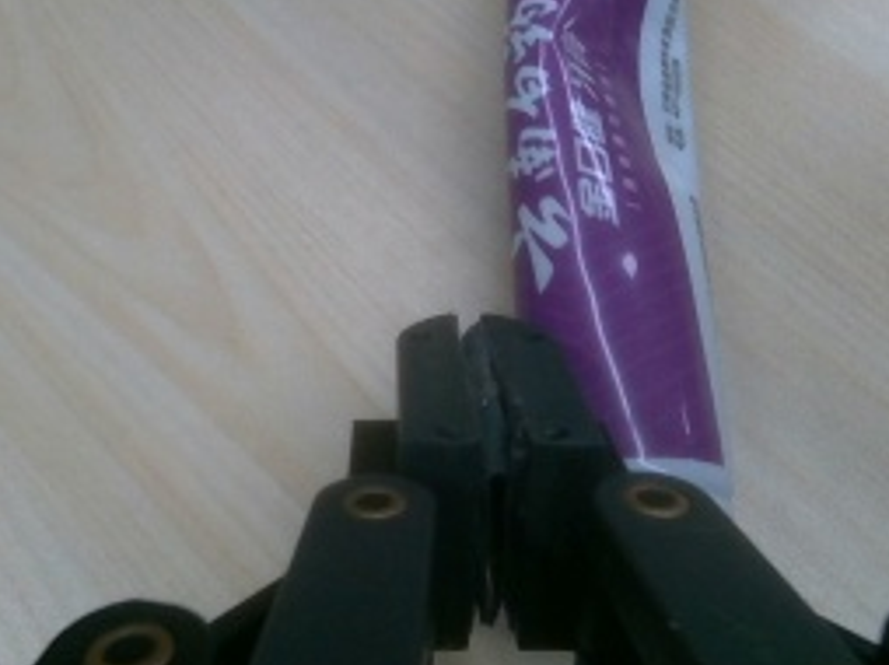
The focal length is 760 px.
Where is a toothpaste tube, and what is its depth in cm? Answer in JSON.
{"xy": [603, 162], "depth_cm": 12.3}
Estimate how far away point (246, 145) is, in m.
0.156
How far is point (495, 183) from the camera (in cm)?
15.1
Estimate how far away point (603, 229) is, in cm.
12.0
